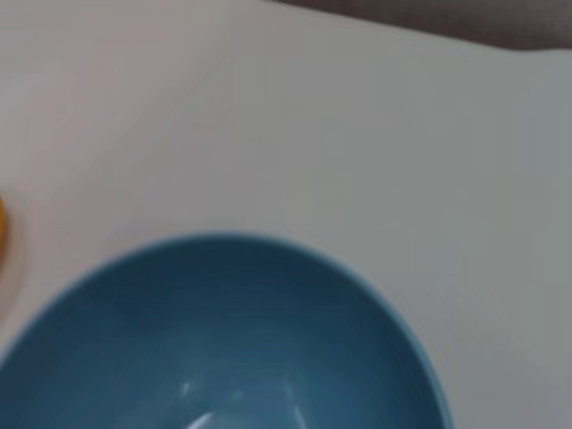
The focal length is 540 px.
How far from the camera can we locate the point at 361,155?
1.215 ft

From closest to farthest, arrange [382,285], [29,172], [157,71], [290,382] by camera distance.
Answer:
[290,382]
[382,285]
[29,172]
[157,71]

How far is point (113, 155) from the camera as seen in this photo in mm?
362

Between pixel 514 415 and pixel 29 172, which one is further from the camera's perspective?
pixel 29 172

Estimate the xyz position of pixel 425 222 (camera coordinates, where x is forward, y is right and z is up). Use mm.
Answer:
(327, 81, -4)

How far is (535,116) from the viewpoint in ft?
1.344

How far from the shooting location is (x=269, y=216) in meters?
0.327

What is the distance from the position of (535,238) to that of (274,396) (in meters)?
0.184

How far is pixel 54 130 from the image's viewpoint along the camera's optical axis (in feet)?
1.240

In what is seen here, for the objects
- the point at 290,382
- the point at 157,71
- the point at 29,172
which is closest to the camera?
the point at 290,382

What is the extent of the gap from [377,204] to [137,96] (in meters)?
0.204

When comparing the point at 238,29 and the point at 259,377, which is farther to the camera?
the point at 238,29

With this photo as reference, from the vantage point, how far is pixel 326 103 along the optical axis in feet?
1.358

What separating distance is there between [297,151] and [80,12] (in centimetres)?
27.5

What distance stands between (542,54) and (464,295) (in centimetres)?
28.3

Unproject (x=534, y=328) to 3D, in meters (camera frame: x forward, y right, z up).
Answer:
(0.278, 0.123, -0.057)

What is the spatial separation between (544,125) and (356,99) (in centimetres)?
13.9

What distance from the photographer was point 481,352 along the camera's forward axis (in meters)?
0.267

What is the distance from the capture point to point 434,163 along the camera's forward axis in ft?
1.206

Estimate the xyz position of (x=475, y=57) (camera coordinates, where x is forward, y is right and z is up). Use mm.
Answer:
(464, 156, 134)

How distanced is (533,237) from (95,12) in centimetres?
41.9

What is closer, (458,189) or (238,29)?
(458,189)

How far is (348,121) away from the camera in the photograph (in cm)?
39.8
